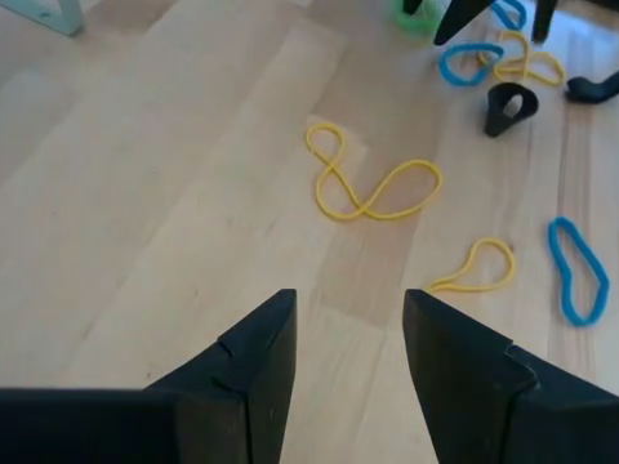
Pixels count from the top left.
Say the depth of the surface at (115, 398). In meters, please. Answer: 0.04 m
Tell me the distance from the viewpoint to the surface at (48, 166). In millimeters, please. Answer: 246 mm
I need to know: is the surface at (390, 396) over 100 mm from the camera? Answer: yes
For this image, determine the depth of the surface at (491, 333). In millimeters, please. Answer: 79 mm
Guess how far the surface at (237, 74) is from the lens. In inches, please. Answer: 12 in
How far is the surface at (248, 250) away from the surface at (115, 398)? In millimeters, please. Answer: 207 mm
